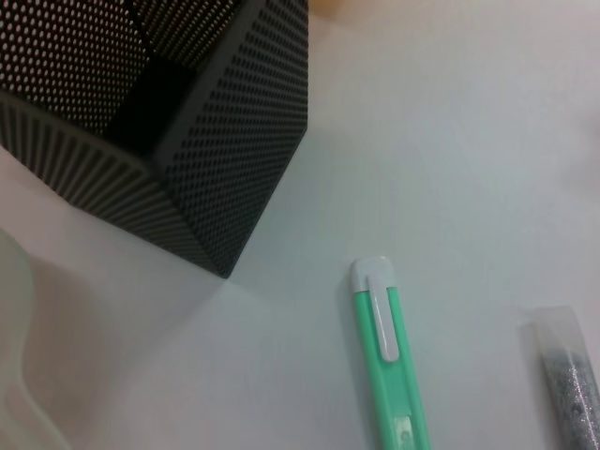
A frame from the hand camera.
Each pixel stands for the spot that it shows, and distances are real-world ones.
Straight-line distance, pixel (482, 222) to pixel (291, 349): 85 millimeters.
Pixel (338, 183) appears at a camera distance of 220 millimeters.
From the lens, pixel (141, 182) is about 126 millimeters away.
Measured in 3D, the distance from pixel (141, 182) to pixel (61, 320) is 105 millimeters.
